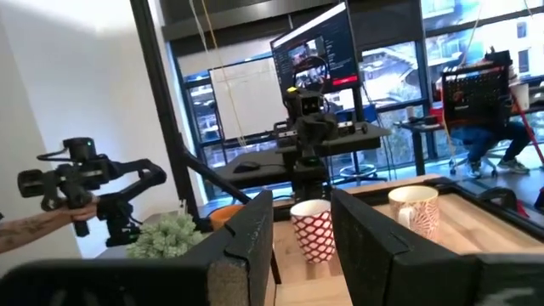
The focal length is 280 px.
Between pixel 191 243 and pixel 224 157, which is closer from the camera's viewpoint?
pixel 191 243

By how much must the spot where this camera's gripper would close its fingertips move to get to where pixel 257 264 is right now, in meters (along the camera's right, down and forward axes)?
(-0.015, 0.008, -0.043)

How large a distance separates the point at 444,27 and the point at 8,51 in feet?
14.32

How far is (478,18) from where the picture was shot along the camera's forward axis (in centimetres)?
331.5

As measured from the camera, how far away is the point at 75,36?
2.51m

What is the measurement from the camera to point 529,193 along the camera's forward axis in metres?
2.44

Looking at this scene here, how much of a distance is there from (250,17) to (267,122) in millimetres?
1255

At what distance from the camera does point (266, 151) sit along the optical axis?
1502 mm

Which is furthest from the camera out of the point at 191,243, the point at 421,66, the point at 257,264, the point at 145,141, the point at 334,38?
the point at 421,66

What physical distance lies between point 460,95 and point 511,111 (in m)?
0.41

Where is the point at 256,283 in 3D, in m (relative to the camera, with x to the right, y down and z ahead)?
(-0.005, 0.031, 0.067)

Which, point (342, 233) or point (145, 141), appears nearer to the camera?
point (342, 233)

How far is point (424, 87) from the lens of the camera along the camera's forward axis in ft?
11.53

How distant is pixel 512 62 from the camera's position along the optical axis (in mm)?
2144

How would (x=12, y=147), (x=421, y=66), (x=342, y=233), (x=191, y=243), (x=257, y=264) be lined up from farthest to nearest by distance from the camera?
(x=421, y=66) → (x=12, y=147) → (x=191, y=243) → (x=342, y=233) → (x=257, y=264)

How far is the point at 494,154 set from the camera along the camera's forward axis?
308.9 centimetres

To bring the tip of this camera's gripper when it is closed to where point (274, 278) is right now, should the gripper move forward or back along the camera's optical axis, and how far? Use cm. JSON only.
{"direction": "forward", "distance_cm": 32.5}

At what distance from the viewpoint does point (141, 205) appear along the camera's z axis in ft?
11.08

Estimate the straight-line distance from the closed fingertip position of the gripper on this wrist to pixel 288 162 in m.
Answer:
0.98

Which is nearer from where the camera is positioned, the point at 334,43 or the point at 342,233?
the point at 342,233

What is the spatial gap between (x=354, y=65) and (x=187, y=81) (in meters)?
2.89

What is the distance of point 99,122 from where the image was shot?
269.3cm

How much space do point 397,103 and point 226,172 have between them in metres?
3.02

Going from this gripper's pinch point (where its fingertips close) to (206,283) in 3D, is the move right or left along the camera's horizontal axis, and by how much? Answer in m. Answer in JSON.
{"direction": "left", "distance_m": 0.019}

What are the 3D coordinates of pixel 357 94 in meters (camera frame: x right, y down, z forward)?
(0.413, -0.301, 1.415)

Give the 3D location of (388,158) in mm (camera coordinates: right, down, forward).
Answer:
(1451, 65, 3572)

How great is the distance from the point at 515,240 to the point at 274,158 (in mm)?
940
